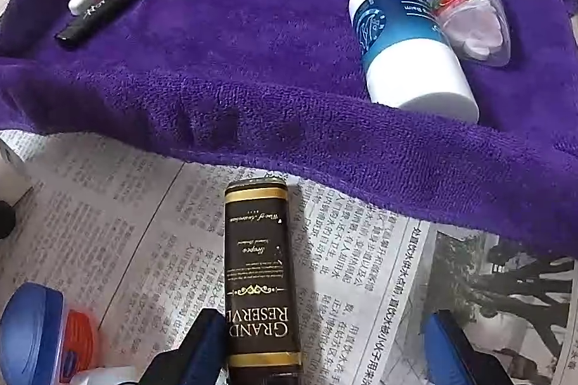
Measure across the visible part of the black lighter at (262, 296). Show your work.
True span ≈ 2.2 cm
Edges: (225, 299), (295, 294)
Apparent span = √((295 − 225)² + (299 − 294)²) = 70 px
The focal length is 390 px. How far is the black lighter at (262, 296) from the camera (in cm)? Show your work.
Distance from the camera = focal length × true span / apparent span = 390 × 2.2 / 70 = 12.3 cm
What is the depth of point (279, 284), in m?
0.118
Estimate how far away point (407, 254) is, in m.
0.132
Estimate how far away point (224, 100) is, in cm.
11.7
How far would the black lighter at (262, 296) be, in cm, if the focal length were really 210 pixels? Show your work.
Distance from the camera = focal length × true span / apparent span = 210 × 2.2 / 70 = 6.6 cm
